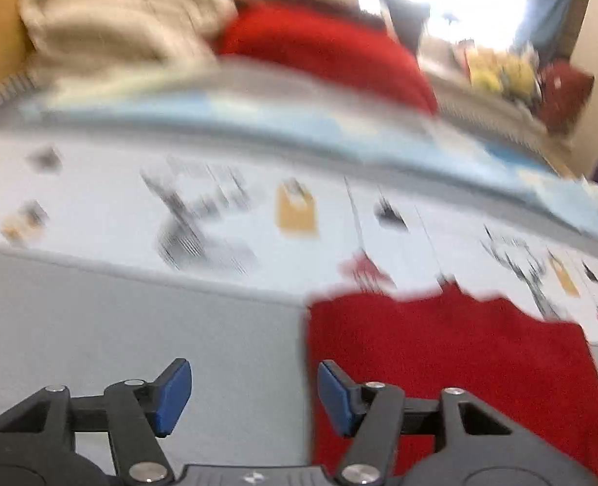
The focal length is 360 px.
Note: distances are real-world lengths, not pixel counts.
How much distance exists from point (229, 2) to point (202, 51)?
16.7 cm

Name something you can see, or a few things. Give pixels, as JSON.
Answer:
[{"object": "red cloth", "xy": [449, 369]}]

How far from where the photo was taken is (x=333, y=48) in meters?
0.80

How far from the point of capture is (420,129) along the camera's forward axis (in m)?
0.93

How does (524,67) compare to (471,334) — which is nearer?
(471,334)

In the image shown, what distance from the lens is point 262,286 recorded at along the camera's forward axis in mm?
446

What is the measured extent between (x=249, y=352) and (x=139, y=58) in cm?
81.8

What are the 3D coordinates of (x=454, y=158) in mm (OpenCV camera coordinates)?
(417, -232, 899)

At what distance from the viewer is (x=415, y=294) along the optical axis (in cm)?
49.1

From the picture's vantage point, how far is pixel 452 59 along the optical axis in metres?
1.56

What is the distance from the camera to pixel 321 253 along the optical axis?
521 millimetres

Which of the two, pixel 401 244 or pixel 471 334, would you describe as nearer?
pixel 471 334

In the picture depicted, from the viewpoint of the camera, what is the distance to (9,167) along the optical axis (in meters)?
0.52

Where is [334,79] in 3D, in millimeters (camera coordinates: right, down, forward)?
(96, -415, 857)

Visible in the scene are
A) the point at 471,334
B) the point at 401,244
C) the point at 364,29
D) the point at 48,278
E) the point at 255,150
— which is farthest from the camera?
the point at 364,29

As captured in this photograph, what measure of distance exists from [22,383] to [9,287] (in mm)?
141

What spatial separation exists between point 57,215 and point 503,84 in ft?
5.79

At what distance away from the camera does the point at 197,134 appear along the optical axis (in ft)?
2.37
